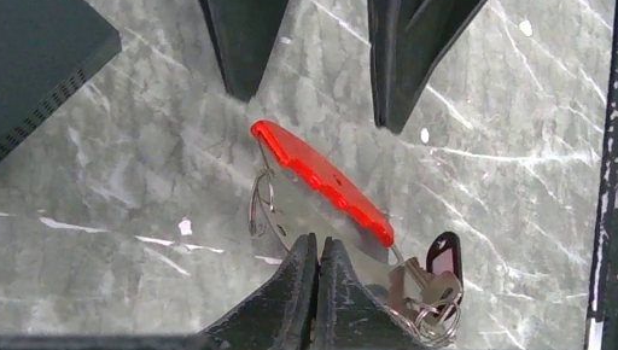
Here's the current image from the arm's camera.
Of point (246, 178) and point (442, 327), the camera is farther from point (246, 178).
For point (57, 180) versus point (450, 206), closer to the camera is point (57, 180).
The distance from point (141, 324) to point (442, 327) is 14 centimetres.
